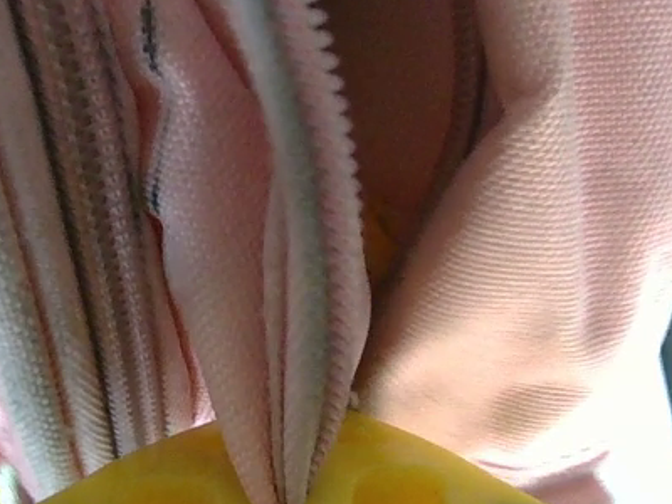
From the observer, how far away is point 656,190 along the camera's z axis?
0.09m

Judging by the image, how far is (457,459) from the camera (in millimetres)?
77

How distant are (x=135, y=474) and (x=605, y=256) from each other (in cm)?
6.2

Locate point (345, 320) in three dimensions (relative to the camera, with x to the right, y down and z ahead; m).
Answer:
(0.001, 0.007, 0.073)

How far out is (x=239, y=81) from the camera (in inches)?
2.85

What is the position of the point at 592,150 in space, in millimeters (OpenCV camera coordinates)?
(31, -12, 83)

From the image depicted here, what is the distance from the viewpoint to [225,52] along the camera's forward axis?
72 mm

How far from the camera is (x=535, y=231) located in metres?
0.08

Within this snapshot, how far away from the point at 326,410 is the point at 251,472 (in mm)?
11

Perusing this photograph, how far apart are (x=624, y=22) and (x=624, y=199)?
2.1 centimetres

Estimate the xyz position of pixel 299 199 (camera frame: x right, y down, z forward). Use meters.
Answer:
(-0.004, -0.006, 0.070)

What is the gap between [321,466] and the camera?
0.07 meters

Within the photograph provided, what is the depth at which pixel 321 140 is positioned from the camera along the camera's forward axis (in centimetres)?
6.9

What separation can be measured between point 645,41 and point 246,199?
0.163 ft

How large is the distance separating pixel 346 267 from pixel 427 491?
24 millimetres

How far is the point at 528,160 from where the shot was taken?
79 mm

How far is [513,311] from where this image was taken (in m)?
0.09

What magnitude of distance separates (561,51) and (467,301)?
3.2 centimetres
